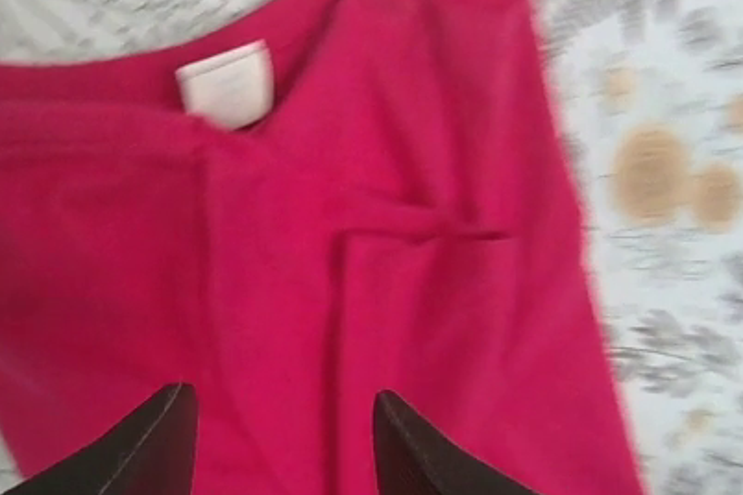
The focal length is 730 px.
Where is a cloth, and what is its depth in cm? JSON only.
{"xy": [376, 239], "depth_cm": 24.6}
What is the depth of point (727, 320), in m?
0.327
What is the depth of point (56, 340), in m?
0.212
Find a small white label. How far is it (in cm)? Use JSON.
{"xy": [228, 89], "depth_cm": 21.4}
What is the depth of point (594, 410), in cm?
29.9
